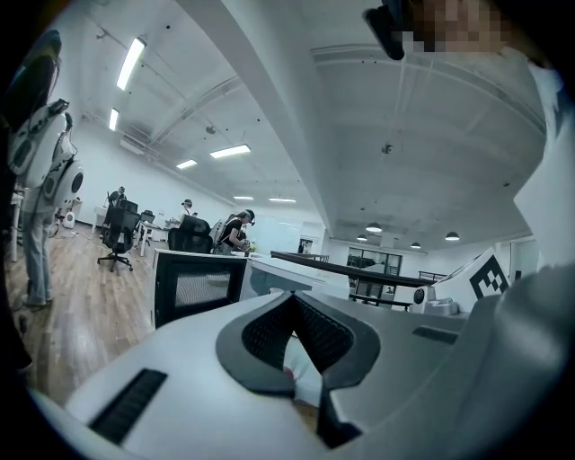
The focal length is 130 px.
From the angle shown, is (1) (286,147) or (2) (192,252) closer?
(2) (192,252)

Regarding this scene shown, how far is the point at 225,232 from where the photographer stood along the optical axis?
1.794 metres

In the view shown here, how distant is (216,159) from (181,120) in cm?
200.3

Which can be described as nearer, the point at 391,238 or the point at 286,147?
the point at 286,147

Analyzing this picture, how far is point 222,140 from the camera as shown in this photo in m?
3.305

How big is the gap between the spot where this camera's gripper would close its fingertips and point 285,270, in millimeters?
401

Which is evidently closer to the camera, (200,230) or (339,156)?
(200,230)

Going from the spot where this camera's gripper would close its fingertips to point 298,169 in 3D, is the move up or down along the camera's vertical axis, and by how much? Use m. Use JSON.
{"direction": "up", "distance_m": 0.857}

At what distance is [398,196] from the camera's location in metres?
3.739

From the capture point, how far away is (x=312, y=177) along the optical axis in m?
1.903

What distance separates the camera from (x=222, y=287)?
0.472 meters

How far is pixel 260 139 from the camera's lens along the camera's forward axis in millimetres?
3110

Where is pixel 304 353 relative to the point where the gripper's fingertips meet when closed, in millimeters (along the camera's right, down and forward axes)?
(43, 361, 239)

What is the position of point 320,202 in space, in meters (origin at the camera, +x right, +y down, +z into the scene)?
(0.679, -0.537, 2.824)

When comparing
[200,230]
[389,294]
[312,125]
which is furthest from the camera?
[389,294]

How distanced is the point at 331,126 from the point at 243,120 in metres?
1.956

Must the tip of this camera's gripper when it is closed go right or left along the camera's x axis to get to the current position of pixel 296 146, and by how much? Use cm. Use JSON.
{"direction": "right", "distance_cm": 7.4}

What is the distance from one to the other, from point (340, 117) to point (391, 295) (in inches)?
352.74

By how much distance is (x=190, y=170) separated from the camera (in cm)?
446.8

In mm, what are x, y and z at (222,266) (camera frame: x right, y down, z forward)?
(-240, 141, 453)

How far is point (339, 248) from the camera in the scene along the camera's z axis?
6.373 m

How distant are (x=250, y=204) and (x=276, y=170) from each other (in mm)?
2519

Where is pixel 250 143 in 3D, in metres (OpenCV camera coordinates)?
(-1.052, -2.325, 3.305)

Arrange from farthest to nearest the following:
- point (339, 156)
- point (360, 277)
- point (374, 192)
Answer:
1. point (374, 192)
2. point (339, 156)
3. point (360, 277)

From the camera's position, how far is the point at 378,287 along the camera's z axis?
21.976 ft

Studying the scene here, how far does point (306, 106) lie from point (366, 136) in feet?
5.647

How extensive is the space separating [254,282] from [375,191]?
15.546 ft
